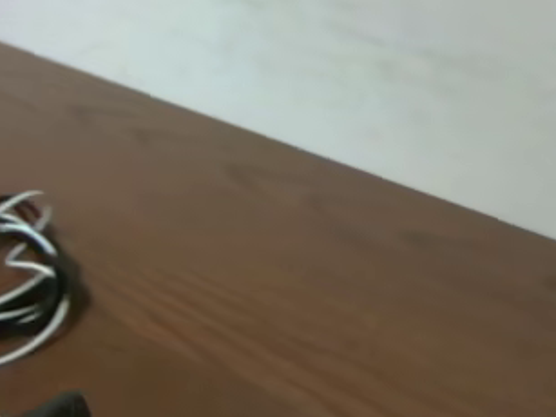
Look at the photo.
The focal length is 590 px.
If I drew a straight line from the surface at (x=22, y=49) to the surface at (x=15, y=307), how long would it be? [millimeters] 567 mm
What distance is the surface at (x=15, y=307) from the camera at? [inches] 14.4 in
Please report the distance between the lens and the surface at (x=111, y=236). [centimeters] 47.3 cm
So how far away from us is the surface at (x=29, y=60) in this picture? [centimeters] 80.2 cm
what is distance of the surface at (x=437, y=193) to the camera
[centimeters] 61.9 cm
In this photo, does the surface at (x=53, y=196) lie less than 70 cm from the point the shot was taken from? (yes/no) Yes
